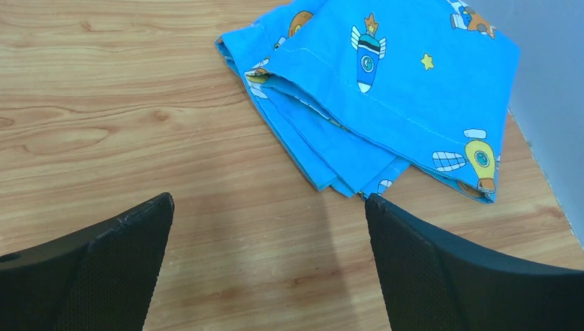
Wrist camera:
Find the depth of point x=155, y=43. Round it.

9 inches

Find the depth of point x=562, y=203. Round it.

10 inches

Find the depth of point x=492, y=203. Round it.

9 inches

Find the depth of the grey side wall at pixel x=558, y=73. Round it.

10 inches

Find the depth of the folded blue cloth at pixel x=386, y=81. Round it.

9 inches

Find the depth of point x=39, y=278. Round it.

3 inches

